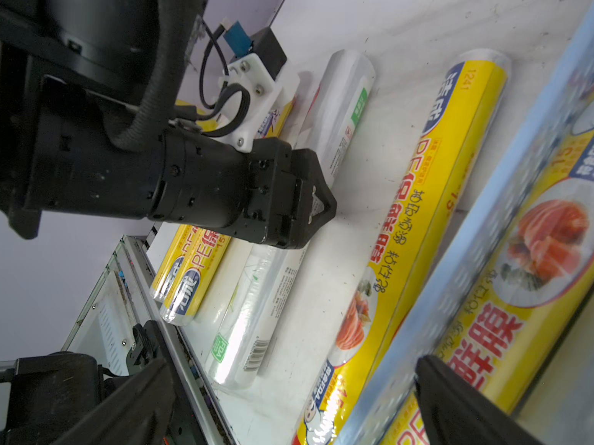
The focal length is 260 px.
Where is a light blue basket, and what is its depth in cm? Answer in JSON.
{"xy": [376, 407], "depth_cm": 12.2}
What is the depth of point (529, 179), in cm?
14.0
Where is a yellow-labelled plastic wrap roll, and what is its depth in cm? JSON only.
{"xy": [182, 302], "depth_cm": 30.0}
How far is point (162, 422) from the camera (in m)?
0.094
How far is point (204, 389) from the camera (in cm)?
28.5
